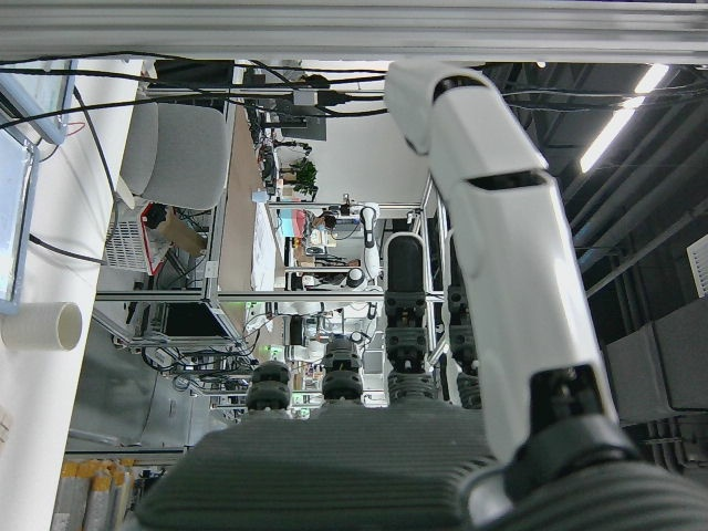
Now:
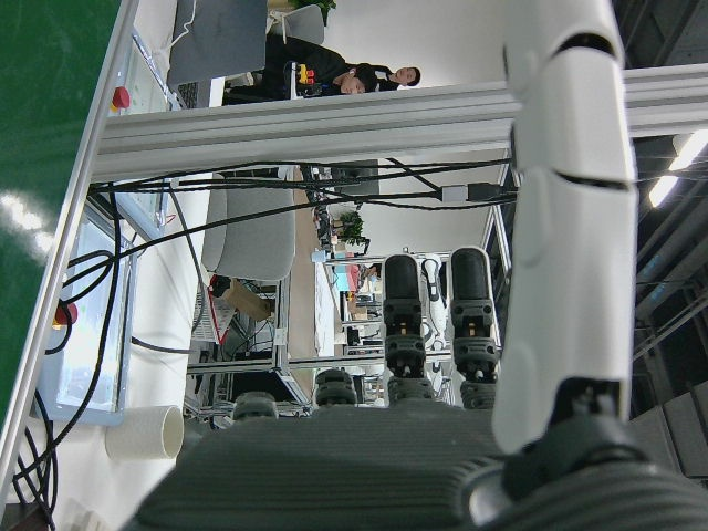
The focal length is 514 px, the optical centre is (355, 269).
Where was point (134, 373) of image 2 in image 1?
[36, 272]
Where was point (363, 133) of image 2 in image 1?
[222, 33]
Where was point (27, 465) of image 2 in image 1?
out of view
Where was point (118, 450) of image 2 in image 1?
[14, 339]
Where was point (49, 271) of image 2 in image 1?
out of view
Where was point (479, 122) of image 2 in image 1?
[327, 32]
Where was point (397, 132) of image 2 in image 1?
[254, 35]
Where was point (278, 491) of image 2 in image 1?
on the gripper
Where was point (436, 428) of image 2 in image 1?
on the gripper
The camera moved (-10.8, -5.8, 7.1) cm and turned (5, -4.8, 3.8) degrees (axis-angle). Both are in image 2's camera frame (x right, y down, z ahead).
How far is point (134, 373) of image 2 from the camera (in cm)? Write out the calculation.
In image 1: (36, 272)
Lens distortion: small
Corrected for the turn = (36, 272) rotated by (-5, 4.8, -3.8) degrees = (93, 335)
Parallax in x = 93 - 134 = -41 px
Pixels from centre = 93 - 355 = -262 px
Depth = (focal length * move right - pixels from centre * move ahead) / parallax = (514 * (-10.8) - (-262) * 7.1) / (-41) = (-5551.2 - (-1860.2)) / (-41) = -3691 / (-41) = 90.0 cm
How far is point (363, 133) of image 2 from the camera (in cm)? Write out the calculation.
In image 1: (222, 33)
Lens distortion: small
Corrected for the turn = (222, 33) rotated by (-5, 4.8, -3.8) degrees = (258, 96)
Parallax in x = 258 - 363 = -105 px
Pixels from centre = 258 - 355 = -97 px
Depth = (focal length * move right - pixels from centre * move ahead) / parallax = (514 * (-10.8) - (-97) * 7.1) / (-105) = (-5551.2 - (-688.7)) / (-105) = -4862.5 / (-105) = 46.3 cm
